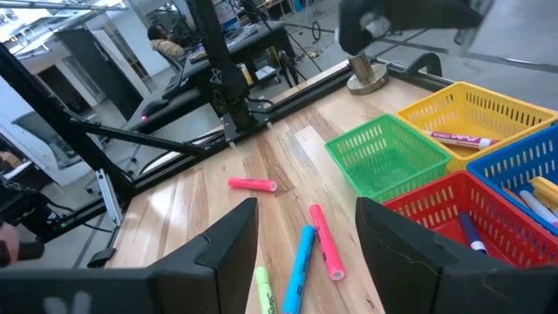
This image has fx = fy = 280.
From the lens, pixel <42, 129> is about 281.3 centimetres away.
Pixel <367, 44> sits 29.9 centimetres from the camera.
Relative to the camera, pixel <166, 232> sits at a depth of 54.6 centimetres.
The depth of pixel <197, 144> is 76.7 centimetres.
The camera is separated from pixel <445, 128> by 43.7 centimetres.
